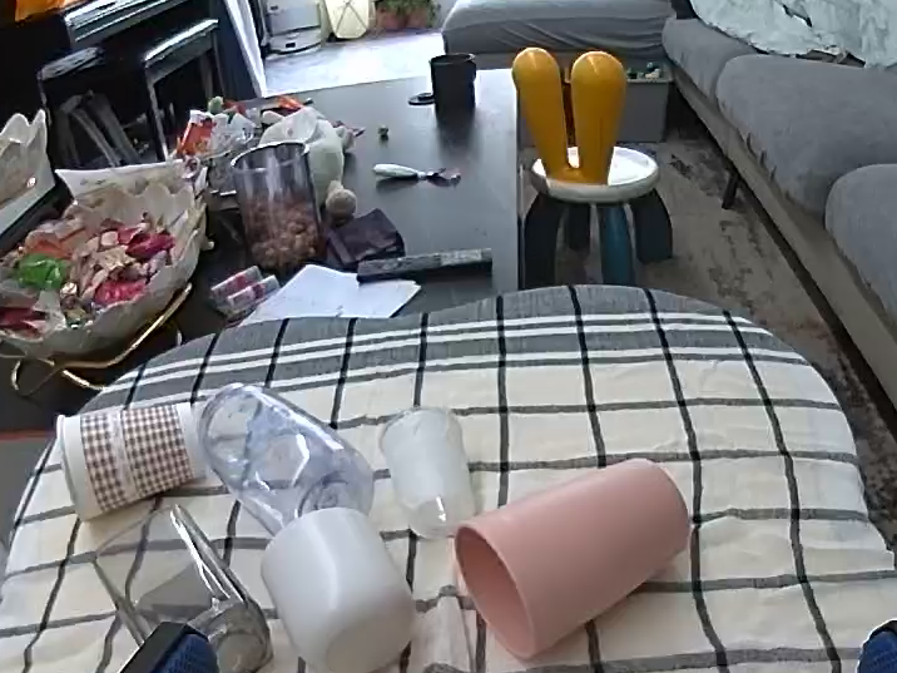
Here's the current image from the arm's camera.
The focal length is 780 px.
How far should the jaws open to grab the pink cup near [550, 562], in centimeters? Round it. Approx. 7cm
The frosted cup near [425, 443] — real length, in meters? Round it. Approx. 0.08m
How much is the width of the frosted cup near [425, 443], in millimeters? Approx. 44mm
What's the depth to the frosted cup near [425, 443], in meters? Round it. Approx. 0.45m
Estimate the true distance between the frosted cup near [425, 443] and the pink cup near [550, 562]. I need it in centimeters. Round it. Approx. 13cm
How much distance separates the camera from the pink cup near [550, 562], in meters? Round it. Approx. 0.35m
